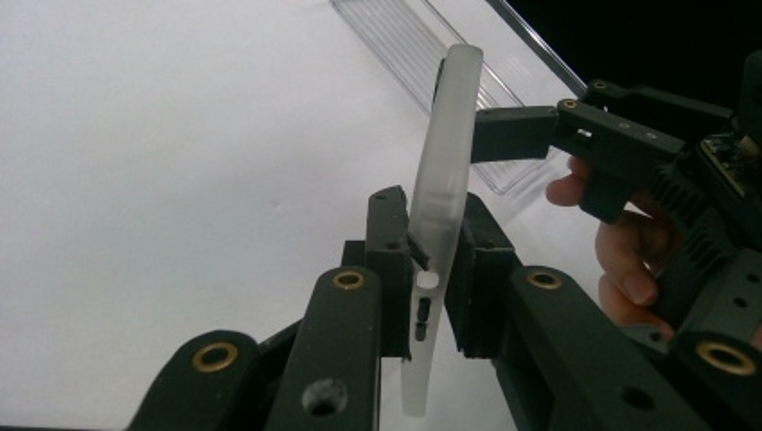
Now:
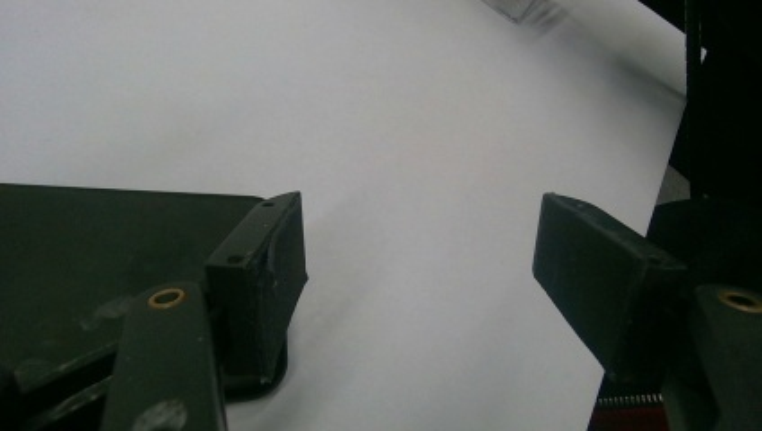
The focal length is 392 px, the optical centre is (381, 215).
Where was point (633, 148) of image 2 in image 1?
hidden
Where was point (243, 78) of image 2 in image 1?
[193, 271]
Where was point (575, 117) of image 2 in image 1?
hidden
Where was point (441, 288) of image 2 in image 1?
out of view
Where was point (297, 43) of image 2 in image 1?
[260, 226]
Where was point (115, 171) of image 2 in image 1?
[32, 391]
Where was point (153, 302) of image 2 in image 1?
on the gripper
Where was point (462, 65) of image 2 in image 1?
hidden
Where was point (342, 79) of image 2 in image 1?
[294, 272]
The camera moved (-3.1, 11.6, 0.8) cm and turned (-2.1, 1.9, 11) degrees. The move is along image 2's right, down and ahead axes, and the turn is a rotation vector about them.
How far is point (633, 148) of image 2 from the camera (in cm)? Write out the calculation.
In image 1: hidden, so can't triangulate
Estimated depth ~ 29.6 cm
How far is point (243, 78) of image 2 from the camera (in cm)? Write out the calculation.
In image 1: (193, 271)
Lens distortion: small
Without the rotation = (193, 271) rotated by (2.1, -1.9, -11) degrees = (191, 294)
Shift in y = 294 - 78 = 216 px
Pixels from centre = 294 - 215 = 79 px
Depth = (focal length * move down - pixels from centre * move ahead) / shift = (392 * 11.6 - 79 * 0.8) / 216 = (4547.2 - 63.2) / 216 = 4484 / 216 = 20.8 cm
